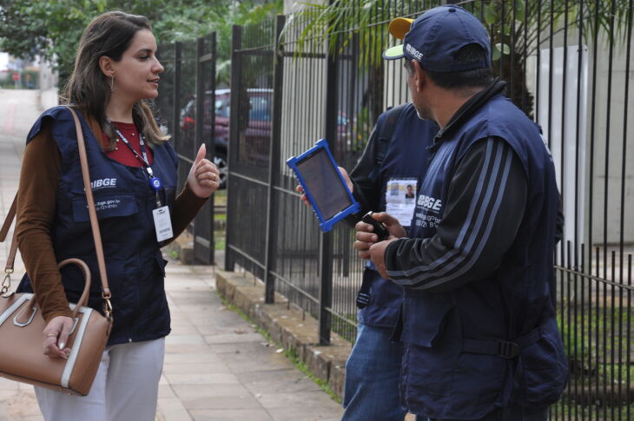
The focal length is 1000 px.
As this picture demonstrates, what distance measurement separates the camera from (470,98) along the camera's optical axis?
2783 mm

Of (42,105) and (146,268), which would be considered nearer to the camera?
(146,268)

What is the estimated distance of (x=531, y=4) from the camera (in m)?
5.57

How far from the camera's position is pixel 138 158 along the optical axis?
3523 mm

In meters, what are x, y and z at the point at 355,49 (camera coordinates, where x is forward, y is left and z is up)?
(6.28, -0.24, 1.01)

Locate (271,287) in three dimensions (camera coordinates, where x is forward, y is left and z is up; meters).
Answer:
(8.05, 0.37, -0.62)

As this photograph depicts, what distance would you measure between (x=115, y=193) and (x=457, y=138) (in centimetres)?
124

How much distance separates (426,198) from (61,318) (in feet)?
3.98

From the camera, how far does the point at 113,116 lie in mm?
3551

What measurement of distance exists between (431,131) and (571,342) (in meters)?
2.45

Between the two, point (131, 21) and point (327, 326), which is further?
point (327, 326)

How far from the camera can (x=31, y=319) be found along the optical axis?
3223 millimetres

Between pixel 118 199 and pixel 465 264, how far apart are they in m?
1.32

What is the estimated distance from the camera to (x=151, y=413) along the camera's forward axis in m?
3.55

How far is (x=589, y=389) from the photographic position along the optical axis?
13.8ft

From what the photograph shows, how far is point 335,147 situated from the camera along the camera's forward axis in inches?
256

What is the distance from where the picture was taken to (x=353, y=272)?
621 centimetres

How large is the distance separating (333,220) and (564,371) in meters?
0.98

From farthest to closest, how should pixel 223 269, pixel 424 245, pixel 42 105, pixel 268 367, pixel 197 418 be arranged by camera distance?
1. pixel 42 105
2. pixel 223 269
3. pixel 268 367
4. pixel 197 418
5. pixel 424 245

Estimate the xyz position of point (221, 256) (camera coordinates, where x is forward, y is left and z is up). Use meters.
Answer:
(12.23, 1.17, -0.56)

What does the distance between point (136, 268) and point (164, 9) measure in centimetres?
1630

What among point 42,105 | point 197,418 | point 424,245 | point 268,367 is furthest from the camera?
point 42,105

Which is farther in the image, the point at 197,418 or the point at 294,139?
the point at 294,139
